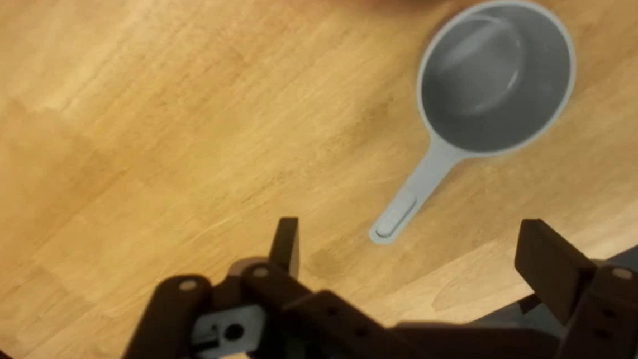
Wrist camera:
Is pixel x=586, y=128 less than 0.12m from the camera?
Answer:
no
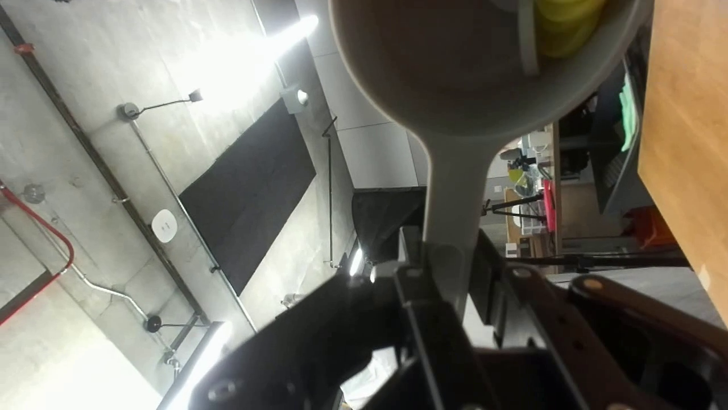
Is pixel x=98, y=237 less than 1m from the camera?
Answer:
no
